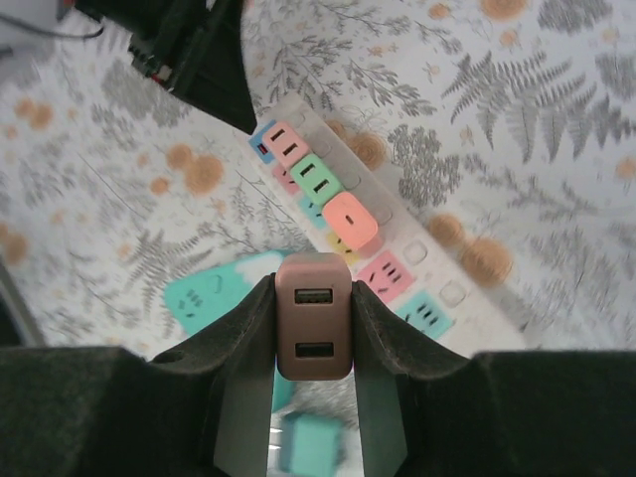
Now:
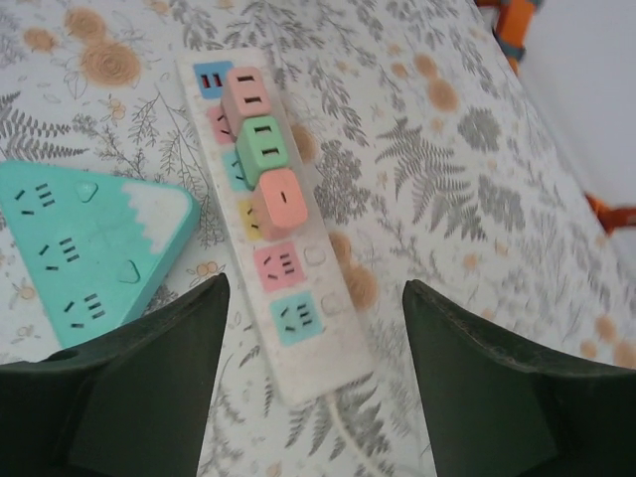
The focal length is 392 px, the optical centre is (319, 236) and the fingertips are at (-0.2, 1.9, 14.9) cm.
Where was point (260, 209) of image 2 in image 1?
[341, 237]
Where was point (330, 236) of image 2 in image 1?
[430, 223]
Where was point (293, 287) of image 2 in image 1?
[406, 292]
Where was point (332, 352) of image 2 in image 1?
[471, 342]
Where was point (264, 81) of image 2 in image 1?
[305, 120]
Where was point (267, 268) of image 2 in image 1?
[375, 284]
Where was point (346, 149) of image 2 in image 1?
[414, 128]
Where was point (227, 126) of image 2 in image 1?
[290, 177]
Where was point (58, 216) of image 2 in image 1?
[206, 310]
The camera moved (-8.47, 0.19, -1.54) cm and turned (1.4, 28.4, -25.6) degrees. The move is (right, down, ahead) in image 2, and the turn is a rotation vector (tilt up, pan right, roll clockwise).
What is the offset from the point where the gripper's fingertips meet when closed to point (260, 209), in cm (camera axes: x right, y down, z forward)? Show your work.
Same point in image 1: (341, 237)
Lens distortion: small
Without the rotation = (341, 237) rotated by (-1.4, -28.4, 25.6) degrees = (137, 211)
Disparity in x = 137 - 260 = -123 px
Pixels from centre = 137 - 319 = -182 px
Depth = (focal length * move right - pixels from centre * move ahead) / disparity = (392 * (-8.47) - (-182) * (-1.54)) / (-123) = (-3320.24 - 280.28) / (-123) = -3600.52 / (-123) = 29.3 cm
Right of the camera = (x - centre x) * depth / focal length = (260 - 319) * 29.3 / 392 = -4.4 cm
Down from the camera = (y - centre y) * depth / focal length = (209 - 236) * 29.3 / 392 = -2.0 cm
Offset = (right, down, depth) - fingertips = (-4.4, -2.0, 29.3) - (-0.2, 1.9, 14.9) = (-4.2, -3.9, 14.4) cm
Is that point where the fingertips would close? no
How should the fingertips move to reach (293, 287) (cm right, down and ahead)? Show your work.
Same point in image 1: (406, 292)
Lens distortion: small
Without the rotation = (406, 292) rotated by (-1.4, -28.4, 25.6) degrees = (177, 292)
Disparity in x = 177 - 293 = -116 px
Pixels from centre = 177 - 319 = -142 px
Depth = (focal length * move right - pixels from centre * move ahead) / disparity = (392 * (-8.47) - (-142) * (-1.54)) / (-116) = (-3320.24 - 218.68) / (-116) = -3538.92 / (-116) = 30.5 cm
Right of the camera = (x - centre x) * depth / focal length = (293 - 319) * 30.5 / 392 = -2.0 cm
Down from the camera = (y - centre y) * depth / focal length = (287 - 236) * 30.5 / 392 = 4.0 cm
Offset = (right, down, depth) - fingertips = (-2.0, 4.0, 30.5) - (-0.2, 1.9, 14.9) = (-1.8, 2.1, 15.6) cm
Is that point where the fingertips would close? no
